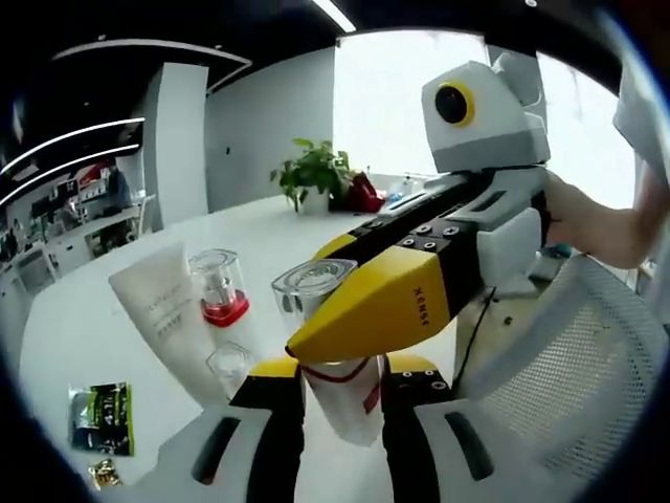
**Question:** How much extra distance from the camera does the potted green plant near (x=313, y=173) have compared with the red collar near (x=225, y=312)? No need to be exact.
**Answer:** around 75 centimetres

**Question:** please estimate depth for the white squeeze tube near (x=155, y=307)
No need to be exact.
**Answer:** around 10 centimetres

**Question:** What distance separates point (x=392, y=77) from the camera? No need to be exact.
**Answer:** around 182 centimetres

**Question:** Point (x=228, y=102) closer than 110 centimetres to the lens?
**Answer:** no

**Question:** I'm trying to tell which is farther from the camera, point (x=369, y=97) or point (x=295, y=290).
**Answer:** point (x=369, y=97)

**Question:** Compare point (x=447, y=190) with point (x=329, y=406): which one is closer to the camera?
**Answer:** point (x=329, y=406)

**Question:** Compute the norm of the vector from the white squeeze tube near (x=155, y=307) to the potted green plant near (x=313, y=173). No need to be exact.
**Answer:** around 88 centimetres

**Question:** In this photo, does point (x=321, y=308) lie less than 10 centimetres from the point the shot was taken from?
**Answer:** yes

